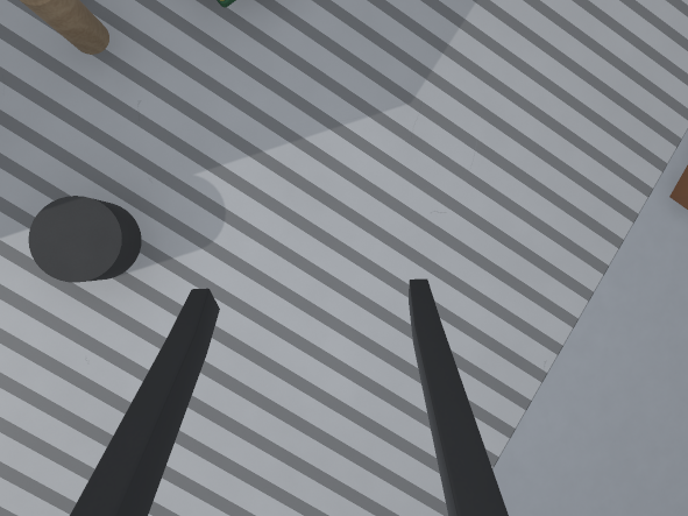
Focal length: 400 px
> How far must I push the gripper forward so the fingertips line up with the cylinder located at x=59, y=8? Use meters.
0.16 m
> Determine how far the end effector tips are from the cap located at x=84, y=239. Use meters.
0.17 m
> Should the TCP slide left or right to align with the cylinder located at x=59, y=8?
left
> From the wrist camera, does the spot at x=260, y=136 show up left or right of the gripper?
left
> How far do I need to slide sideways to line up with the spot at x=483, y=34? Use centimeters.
right: 10 cm
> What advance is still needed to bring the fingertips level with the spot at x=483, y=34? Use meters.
0.22 m
